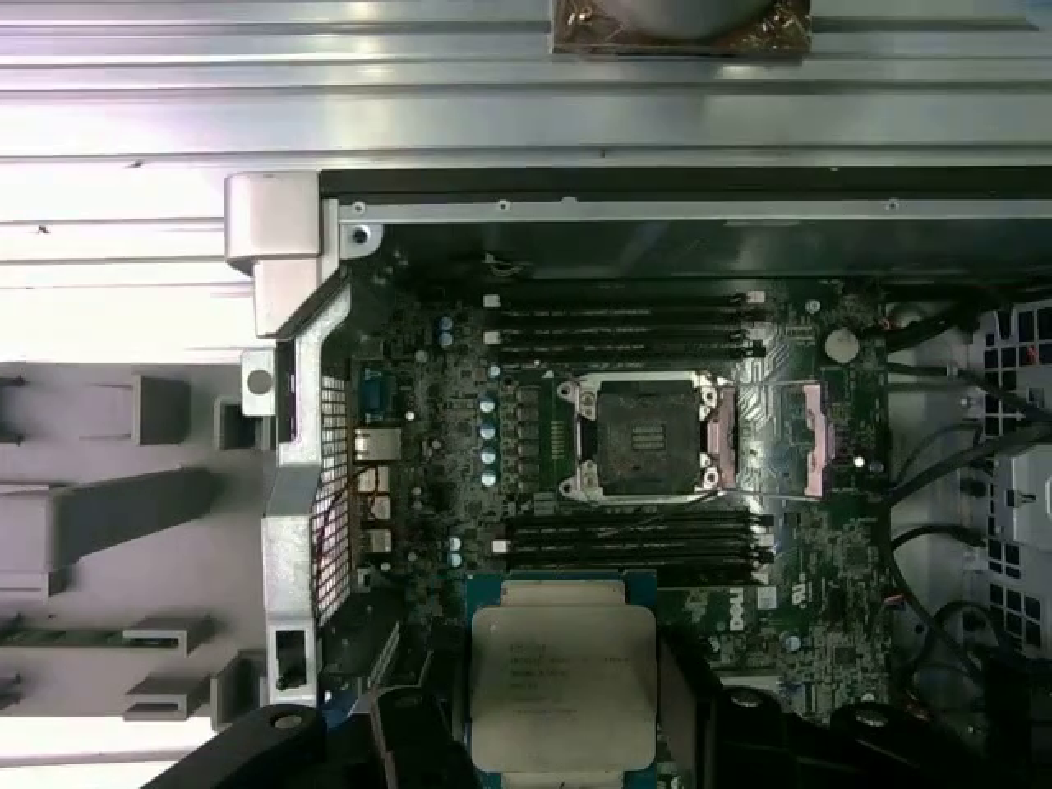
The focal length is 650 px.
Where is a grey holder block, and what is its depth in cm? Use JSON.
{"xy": [158, 697], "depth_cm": 35.9}
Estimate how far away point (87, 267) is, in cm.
38.9
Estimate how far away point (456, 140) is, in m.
0.395
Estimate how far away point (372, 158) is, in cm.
39.4
